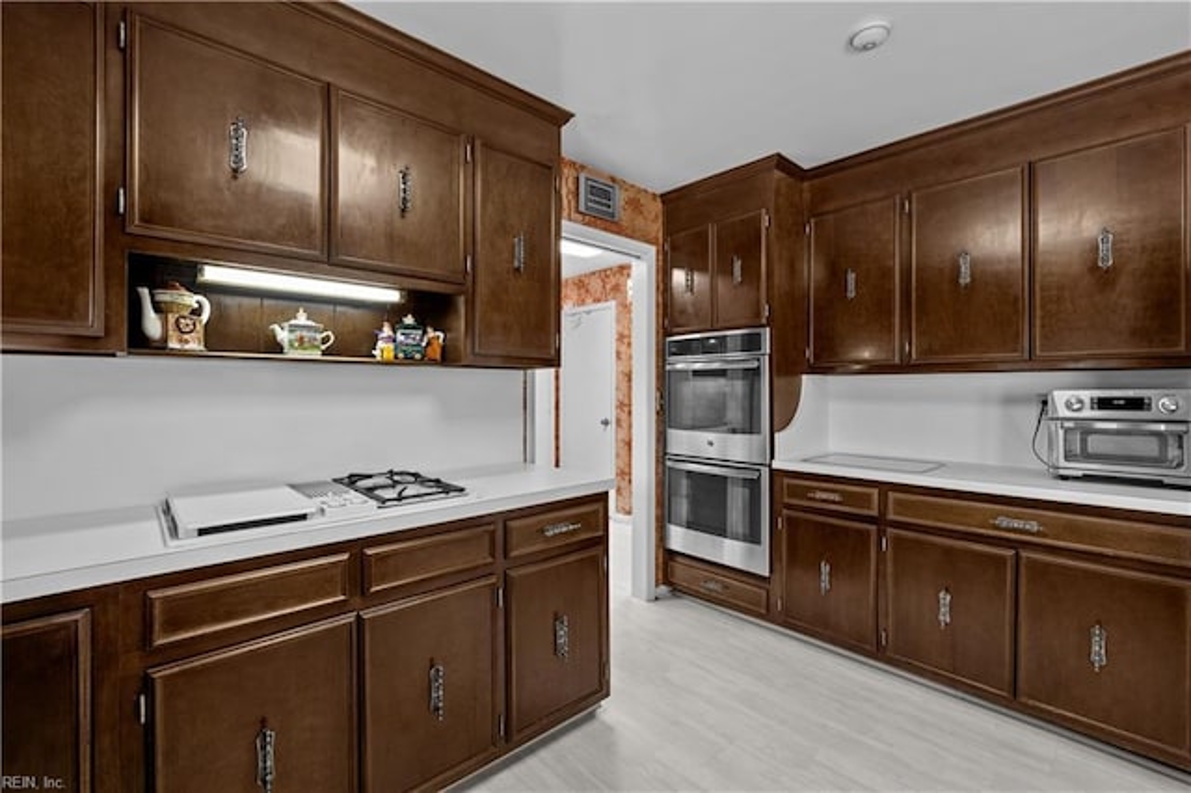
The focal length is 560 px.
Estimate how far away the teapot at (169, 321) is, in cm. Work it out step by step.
Opposite edges: (140, 313), (211, 313)
Actual size: about 21.2 cm
Apparent size = 211 - 140 = 71 px
Distance from the camera = focal length * actual size / apparent size = 560 * 21.2 / 71 = 167.2 cm
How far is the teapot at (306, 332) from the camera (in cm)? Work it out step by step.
Opposite edges: (282, 352), (325, 327)
Actual size: about 17.3 cm
Apparent size = sqrt((325 - 282)^2 + (352 - 327)^2) = 50 px
Distance from the camera = focal length * actual size / apparent size = 560 * 17.3 / 50 = 193.8 cm
